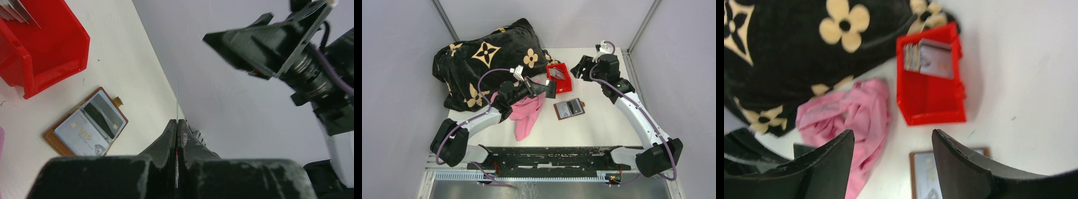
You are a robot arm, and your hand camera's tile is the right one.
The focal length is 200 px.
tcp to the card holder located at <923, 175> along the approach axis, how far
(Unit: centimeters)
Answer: 6.7 centimeters.
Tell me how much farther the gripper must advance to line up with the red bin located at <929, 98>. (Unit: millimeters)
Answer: 210 millimeters.
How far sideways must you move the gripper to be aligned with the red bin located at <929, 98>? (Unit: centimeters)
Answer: Right: 7.9 centimeters.
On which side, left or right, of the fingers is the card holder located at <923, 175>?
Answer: Right.
